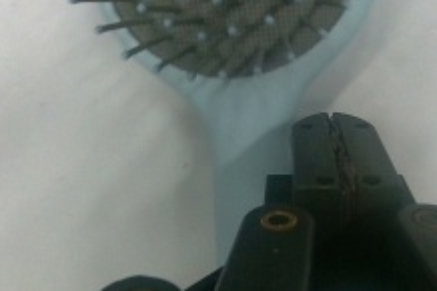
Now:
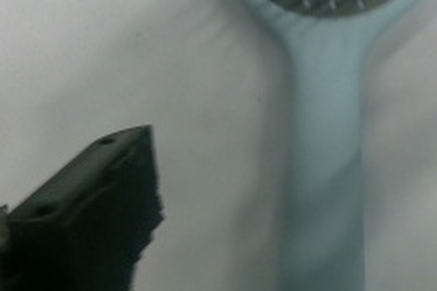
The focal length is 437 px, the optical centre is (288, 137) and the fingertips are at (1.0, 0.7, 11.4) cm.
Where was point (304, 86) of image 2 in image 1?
[222, 157]
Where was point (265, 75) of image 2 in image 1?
[188, 138]
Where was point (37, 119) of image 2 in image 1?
out of view
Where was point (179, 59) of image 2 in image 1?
[90, 127]
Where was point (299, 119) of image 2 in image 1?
[222, 194]
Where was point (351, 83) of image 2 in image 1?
[278, 147]
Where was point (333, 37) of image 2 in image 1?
[249, 97]
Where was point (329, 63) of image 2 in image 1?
[247, 129]
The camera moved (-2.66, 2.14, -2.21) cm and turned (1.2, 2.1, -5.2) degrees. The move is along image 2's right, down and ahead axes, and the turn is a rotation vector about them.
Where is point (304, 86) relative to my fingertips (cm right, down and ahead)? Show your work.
Match in image 1: (222, 157)
Lens distortion: small
Corrected for the turn = (222, 157) rotated by (-1.2, -2.1, 5.2) degrees = (203, 159)
Disparity in x = 203 - 304 = -101 px
Pixels from centre = 203 - 288 = -85 px
Depth = (focal length · move right - pixels from centre · move ahead) / disparity = (437 · (-2.66) - (-85) · (-2.21)) / (-101) = (-1162.42 - 187.85) / (-101) = -1350.27 / (-101) = 13.4 cm
Right of the camera = (x - centre x) · depth / focal length = (304 - 288) · 13.4 / 437 = 0.5 cm
Down from the camera = (y - centre y) · depth / focal length = (86 - 137) · 13.4 / 437 = -1.6 cm
From the fingertips = (right, down, depth) - fingertips = (0.5, -1.6, 13.4) - (1.0, 0.7, 11.4) = (-0.5, -2.3, 2.0) cm
Is that point where the fingertips would close? no
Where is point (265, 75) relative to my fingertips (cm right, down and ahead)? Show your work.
Match in image 1: (188, 138)
Lens distortion: small
Corrected for the turn = (188, 138) rotated by (-1.2, -2.1, 5.2) degrees = (171, 137)
Disparity in x = 171 - 265 = -94 px
Pixels from centre = 171 - 288 = -117 px
Depth = (focal length · move right - pixels from centre · move ahead) / disparity = (437 · (-2.66) - (-117) · (-2.21)) / (-94) = (-1162.42 - 258.57) / (-94) = -1420.99 / (-94) = 15.1 cm
Right of the camera = (x - centre x) · depth / focal length = (265 - 288) · 15.1 / 437 = -0.8 cm
Down from the camera = (y - centre y) · depth / focal length = (75 - 137) · 15.1 / 437 = -2.1 cm
From the fingertips = (right, down, depth) - fingertips = (-0.8, -2.1, 15.1) - (1.0, 0.7, 11.4) = (-1.8, -2.8, 3.7) cm
Is that point where the fingertips would close? no
